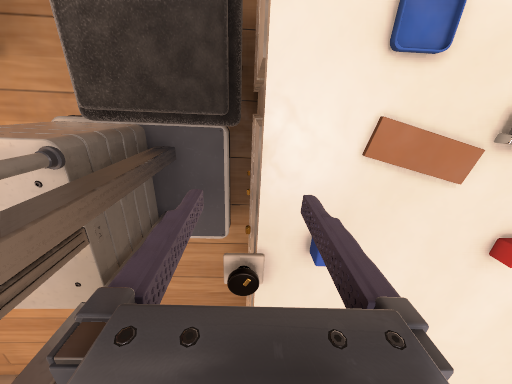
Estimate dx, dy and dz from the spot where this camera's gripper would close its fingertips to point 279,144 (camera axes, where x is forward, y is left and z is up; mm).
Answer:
(90, -32, 68)

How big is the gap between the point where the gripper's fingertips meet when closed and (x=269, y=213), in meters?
0.132

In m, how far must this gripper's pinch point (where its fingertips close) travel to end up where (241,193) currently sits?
1.002

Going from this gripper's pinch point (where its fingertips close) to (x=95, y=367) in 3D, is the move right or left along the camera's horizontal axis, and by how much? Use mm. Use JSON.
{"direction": "left", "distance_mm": 31}

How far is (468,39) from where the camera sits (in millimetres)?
221

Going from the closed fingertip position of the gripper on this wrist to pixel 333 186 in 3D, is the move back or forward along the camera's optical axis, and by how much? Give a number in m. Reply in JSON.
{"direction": "forward", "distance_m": 0.115}

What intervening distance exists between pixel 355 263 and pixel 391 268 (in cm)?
32.6

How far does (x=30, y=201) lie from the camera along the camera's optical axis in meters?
0.345

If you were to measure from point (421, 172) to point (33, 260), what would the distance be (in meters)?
0.553

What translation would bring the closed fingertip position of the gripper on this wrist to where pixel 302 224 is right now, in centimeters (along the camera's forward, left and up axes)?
(13.7, -7.2, -4.1)

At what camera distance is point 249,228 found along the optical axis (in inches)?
19.55

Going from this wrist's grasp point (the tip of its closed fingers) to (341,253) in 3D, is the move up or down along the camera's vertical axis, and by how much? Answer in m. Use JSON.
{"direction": "down", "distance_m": 0.023}

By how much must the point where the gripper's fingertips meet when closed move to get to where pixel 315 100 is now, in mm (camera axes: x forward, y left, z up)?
(72, -72, 116)

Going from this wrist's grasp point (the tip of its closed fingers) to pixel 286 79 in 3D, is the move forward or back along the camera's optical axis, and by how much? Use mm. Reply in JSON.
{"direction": "forward", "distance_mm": 62}

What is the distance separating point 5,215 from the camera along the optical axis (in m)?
0.301

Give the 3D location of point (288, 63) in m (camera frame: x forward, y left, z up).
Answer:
(0.224, -0.036, 0.142)

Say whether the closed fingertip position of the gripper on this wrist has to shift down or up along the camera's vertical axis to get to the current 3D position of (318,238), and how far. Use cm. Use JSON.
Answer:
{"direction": "down", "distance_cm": 2.1}

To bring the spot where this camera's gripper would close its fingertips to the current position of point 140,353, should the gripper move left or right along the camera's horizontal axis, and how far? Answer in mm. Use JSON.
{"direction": "left", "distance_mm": 24}

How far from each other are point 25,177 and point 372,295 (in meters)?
0.694

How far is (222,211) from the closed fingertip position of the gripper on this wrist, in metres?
0.811
